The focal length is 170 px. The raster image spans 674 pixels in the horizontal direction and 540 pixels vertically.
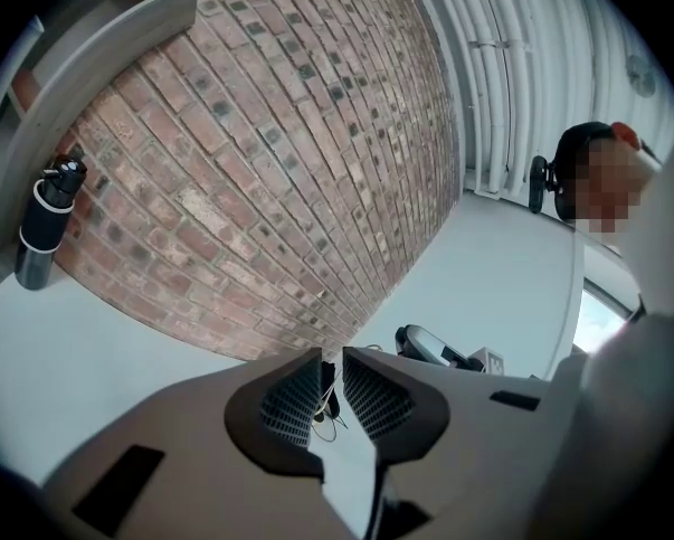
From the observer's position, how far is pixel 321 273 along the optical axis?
61.6cm

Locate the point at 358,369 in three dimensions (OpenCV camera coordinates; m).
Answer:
(0.013, 0.061, 0.095)

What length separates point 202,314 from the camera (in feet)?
1.288

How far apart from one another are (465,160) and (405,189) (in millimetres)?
1047

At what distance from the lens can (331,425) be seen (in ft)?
2.026

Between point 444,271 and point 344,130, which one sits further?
point 444,271

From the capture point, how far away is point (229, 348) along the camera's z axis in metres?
0.495

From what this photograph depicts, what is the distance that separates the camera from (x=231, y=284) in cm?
41.9

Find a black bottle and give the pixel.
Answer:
(43, 226)

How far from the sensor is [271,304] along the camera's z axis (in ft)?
1.750

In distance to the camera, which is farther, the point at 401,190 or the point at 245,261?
the point at 401,190

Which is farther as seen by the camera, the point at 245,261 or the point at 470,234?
the point at 470,234

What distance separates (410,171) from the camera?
0.688 meters

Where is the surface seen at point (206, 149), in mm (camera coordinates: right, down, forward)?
(-269, -251, 248)

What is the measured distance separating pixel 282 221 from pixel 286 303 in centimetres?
28.8

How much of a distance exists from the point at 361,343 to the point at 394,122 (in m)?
1.143

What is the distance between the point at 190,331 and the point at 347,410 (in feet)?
2.691

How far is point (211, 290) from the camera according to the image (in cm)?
38.7
